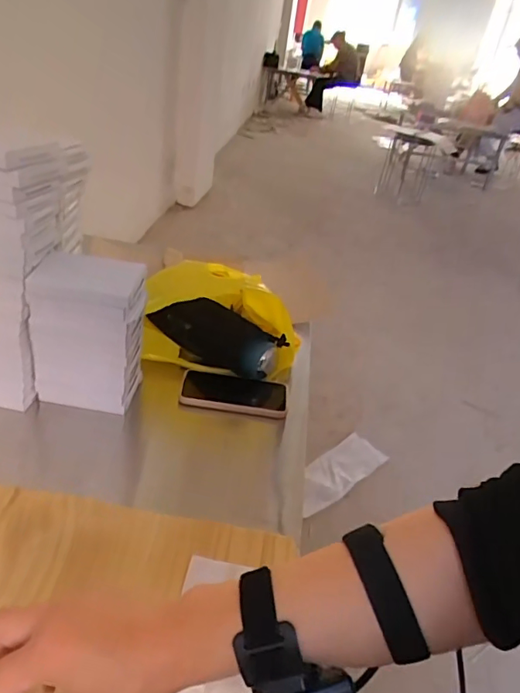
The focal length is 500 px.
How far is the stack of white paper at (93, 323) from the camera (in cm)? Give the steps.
Edge pixels: (87, 255), (88, 409)
Real size ≈ 21.1 cm
Apparent size = √((88 − 87)² + (409 − 255)²) = 154 px
Depth = focal length × real size ÷ apparent size = 500 × 21.1 ÷ 154 = 68.5 cm
